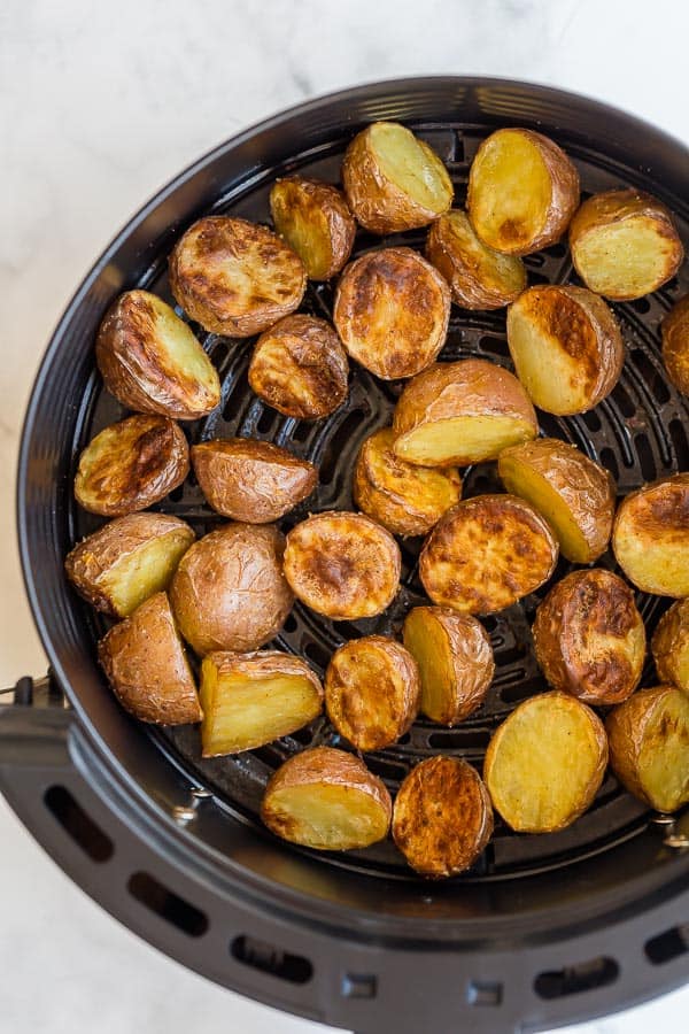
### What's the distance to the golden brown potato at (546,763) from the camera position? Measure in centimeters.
49.6 cm

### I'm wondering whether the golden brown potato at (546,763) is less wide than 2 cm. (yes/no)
no

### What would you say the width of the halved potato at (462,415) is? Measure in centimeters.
4.3 cm

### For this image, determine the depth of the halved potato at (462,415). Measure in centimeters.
49.3 cm

